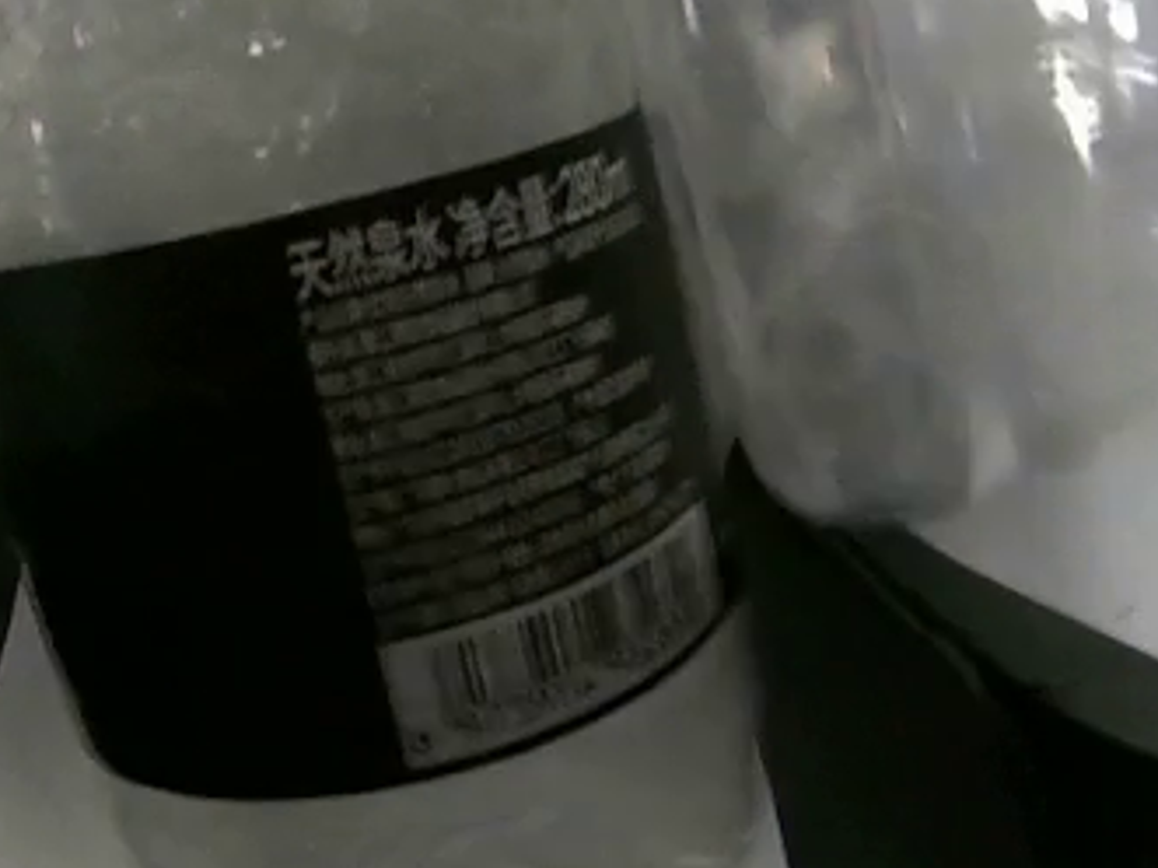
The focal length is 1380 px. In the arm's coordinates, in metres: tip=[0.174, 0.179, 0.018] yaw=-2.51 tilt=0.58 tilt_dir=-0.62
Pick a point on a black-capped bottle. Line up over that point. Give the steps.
Black-capped bottle: pixel (327, 404)
Going straight down, the gripper lands at: (373, 470)
Offset right in the image ≈ 0.009 m (measured parallel to the ground, though from here the point appears left of the landing spot)
Offset up in the image ≈ 0.028 m
Image right, in the arm's axes = (cos(yaw), sin(yaw)) = (cos(-2.51), sin(-2.51)) = (-0.807, -0.590)
Image up, in the arm's axes = (-sin(yaw), cos(yaw)) = (0.590, -0.807)
Move = offset right · image right + offset up · image up = 0.009 · (-0.807, -0.590) + 0.028 · (0.590, -0.807) = (0.009, -0.028) m
Target = tip + move = (0.174, 0.179) + (0.009, -0.028) = (0.183, 0.151) m
Distance to move = √(0.009² + (-0.028)²) = 0.029 m
Lined up to begin with (within 0.02 m)? 0.029 ≥ 0.02, so no
